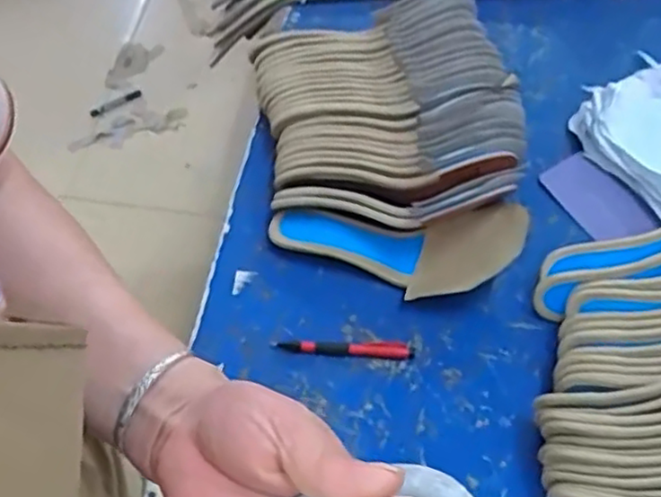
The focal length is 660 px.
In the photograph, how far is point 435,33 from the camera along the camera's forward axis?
0.688 meters

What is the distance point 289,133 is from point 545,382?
346 mm

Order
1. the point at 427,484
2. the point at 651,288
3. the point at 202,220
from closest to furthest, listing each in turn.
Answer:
the point at 427,484 < the point at 651,288 < the point at 202,220

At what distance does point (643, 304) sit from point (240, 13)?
0.619 m

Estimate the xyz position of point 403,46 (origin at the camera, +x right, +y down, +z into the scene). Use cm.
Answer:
(7.2, -19.3, 68.0)

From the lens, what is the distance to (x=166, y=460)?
0.273m

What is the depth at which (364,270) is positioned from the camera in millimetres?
632

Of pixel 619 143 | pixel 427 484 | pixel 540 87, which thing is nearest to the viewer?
pixel 427 484

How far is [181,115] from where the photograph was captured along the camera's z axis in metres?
1.703

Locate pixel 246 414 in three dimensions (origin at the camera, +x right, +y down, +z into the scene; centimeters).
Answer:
(-3.4, 6.7, 25.6)

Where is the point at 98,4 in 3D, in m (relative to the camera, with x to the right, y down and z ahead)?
(-0.627, -0.646, 1.928)

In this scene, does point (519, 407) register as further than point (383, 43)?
No

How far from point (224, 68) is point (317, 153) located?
1139mm

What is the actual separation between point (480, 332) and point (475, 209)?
0.122 meters

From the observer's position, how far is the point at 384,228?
64.4 cm

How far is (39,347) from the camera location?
8.28 inches

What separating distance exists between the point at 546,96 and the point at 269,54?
30.9 centimetres

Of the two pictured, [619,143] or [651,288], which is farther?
[619,143]

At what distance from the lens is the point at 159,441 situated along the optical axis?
0.941 feet

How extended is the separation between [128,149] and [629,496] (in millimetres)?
1429

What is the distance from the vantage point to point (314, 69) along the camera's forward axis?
0.709 metres

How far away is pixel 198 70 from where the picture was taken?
1726 millimetres

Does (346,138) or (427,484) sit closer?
(427,484)
